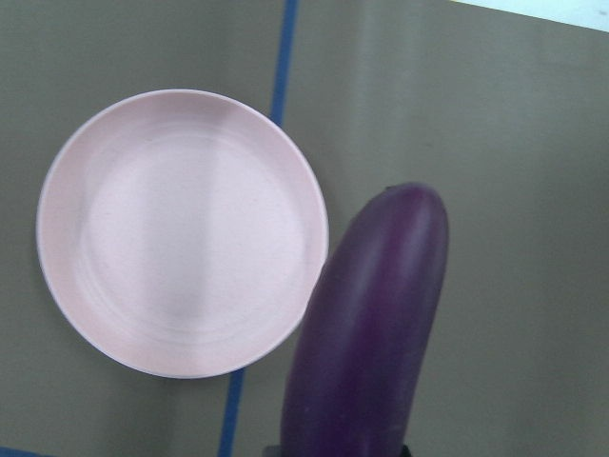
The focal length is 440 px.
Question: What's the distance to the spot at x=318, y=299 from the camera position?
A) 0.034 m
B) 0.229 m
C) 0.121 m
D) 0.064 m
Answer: C

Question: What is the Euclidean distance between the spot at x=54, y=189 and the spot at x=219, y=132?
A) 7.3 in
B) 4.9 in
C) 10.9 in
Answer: B

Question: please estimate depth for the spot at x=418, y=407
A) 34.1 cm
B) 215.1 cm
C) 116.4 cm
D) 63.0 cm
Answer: A

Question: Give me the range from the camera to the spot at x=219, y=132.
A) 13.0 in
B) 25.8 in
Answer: A

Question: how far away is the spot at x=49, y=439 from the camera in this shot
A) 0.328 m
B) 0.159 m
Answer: A

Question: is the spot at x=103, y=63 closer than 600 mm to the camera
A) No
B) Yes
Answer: B

